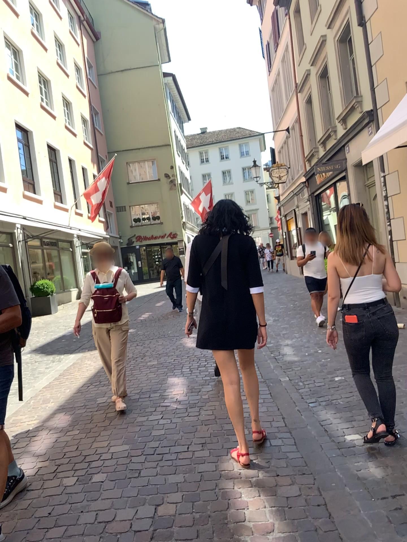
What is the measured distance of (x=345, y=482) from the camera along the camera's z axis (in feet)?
8.30

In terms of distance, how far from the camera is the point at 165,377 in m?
4.98

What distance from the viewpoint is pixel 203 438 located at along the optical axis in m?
3.29

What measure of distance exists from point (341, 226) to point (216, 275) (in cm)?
87

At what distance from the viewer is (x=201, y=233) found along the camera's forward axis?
118 inches

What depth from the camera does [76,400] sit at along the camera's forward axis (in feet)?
14.9

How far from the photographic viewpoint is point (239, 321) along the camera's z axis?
2867 millimetres

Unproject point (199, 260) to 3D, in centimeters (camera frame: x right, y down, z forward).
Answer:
(-3, -6, 302)

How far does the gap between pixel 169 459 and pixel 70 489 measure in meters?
0.64

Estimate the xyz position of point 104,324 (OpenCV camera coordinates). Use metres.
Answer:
(-0.93, 0.51, 4.22)

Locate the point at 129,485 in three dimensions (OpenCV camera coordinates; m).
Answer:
(-0.44, 1.28, 2.69)

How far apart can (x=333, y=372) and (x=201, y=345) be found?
89.8 inches

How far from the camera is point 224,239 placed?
2.86 m

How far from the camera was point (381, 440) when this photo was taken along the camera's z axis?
2852 millimetres

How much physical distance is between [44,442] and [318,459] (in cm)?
206

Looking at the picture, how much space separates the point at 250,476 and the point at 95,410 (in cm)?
193

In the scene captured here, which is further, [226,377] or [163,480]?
[226,377]

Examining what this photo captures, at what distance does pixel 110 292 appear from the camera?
13.8 ft

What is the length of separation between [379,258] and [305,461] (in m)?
1.35
